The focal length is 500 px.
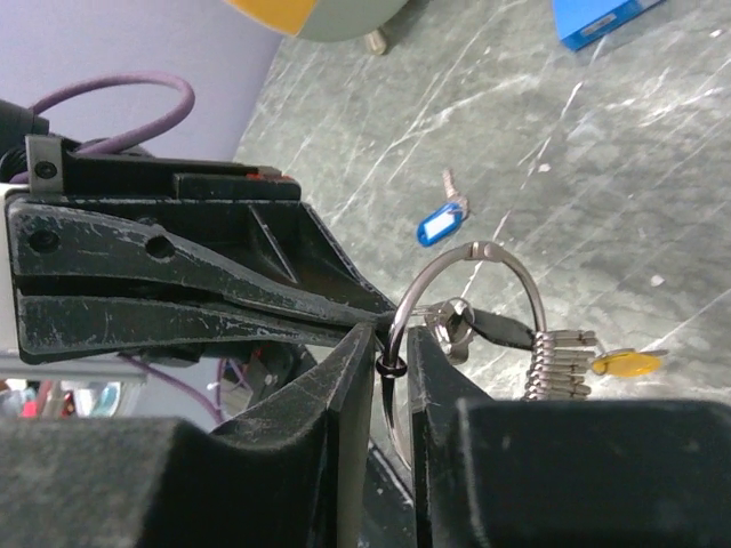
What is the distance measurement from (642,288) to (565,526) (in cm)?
28.0

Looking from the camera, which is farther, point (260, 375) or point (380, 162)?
point (260, 375)

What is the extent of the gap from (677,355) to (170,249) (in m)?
0.247

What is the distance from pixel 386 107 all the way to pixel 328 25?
0.089 metres

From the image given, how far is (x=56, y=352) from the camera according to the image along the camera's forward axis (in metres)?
0.172

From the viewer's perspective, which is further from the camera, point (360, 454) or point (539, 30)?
point (539, 30)

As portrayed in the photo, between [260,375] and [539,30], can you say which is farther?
[260,375]

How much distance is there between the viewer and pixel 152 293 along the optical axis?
6.82 inches

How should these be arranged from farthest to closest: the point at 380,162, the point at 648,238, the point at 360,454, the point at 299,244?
the point at 380,162 → the point at 648,238 → the point at 299,244 → the point at 360,454

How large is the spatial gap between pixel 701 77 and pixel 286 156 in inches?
18.33

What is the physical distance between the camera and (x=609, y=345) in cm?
27.7

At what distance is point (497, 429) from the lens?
32 millimetres

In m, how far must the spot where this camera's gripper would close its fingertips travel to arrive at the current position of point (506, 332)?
0.052

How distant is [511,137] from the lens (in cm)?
36.0

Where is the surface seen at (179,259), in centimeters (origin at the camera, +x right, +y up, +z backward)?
(-5.9, 0.5, -16.5)

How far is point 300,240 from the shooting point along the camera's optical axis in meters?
0.203

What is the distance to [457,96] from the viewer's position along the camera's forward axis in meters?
0.412

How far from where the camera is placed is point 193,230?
0.184m

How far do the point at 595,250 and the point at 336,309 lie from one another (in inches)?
7.94

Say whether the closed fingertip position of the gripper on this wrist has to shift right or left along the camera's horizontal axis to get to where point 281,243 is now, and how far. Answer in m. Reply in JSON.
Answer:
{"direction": "left", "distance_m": 0.041}

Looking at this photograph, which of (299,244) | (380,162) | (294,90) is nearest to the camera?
(299,244)

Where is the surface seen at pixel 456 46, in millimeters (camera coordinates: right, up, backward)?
(80, 199, -425)

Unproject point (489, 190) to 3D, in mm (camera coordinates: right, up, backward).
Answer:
(94, 63, -366)

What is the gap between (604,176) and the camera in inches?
11.69

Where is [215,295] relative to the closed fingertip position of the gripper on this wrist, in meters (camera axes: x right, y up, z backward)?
(-0.058, 0.011, -0.022)

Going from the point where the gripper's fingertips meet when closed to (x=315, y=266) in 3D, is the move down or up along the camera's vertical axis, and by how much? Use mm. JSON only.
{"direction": "up", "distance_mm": 21}

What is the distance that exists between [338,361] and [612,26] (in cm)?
31.5
